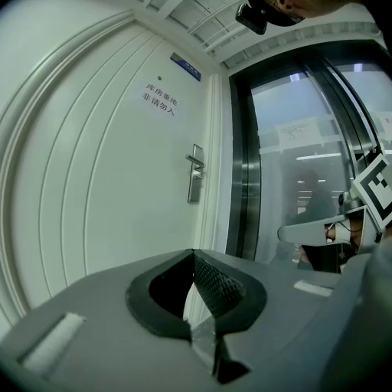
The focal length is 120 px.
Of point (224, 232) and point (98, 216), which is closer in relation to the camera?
point (98, 216)

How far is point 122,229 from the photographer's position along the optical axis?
0.363 m

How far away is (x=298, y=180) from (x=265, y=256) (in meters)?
0.566

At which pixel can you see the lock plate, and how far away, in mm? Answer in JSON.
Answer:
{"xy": [195, 174], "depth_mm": 612}

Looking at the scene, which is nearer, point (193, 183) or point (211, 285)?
point (211, 285)

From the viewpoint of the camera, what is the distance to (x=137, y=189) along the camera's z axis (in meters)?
0.406

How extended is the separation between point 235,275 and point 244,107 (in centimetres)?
134.7

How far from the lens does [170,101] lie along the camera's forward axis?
0.507 metres

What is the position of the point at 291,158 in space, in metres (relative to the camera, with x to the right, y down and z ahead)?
(0.679, -0.262, 0.668)

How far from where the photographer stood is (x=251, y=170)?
2.819 ft

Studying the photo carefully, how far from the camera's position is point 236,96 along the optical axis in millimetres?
923

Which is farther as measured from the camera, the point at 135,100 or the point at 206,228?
the point at 206,228

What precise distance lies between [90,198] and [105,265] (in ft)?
0.777

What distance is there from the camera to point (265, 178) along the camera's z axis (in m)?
0.784

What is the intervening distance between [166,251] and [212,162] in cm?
54.0

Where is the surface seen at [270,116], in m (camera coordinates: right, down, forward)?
(0.656, -0.691, 0.791)

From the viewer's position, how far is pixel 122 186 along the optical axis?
1.209ft

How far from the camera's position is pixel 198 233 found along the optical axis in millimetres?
613
